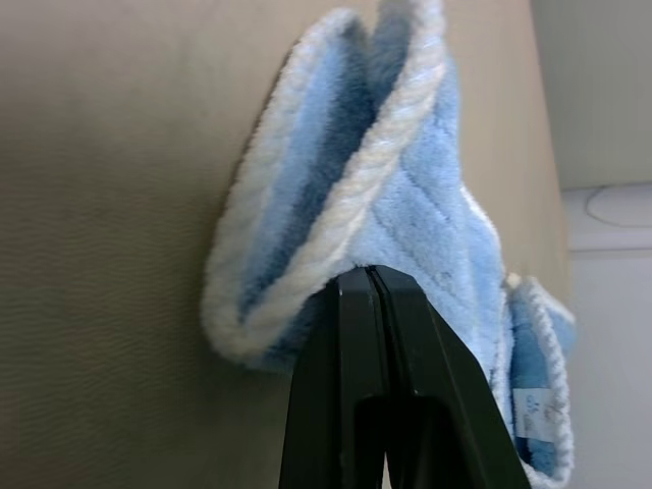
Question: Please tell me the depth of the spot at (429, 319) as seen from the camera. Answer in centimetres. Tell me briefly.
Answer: In camera coordinates, the spot at (429, 319) has a depth of 6.9 centimetres.

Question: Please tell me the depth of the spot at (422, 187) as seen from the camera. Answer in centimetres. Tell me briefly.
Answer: In camera coordinates, the spot at (422, 187) has a depth of 10.6 centimetres.

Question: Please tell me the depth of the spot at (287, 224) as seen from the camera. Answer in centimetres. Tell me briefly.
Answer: In camera coordinates, the spot at (287, 224) has a depth of 8.8 centimetres.

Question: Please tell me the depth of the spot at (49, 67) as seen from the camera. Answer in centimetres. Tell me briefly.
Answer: In camera coordinates, the spot at (49, 67) has a depth of 6.1 centimetres.

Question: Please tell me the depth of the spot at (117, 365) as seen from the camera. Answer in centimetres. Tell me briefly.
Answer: In camera coordinates, the spot at (117, 365) has a depth of 6.7 centimetres.

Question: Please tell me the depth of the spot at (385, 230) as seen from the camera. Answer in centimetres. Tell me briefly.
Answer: In camera coordinates, the spot at (385, 230) has a depth of 9.7 centimetres.

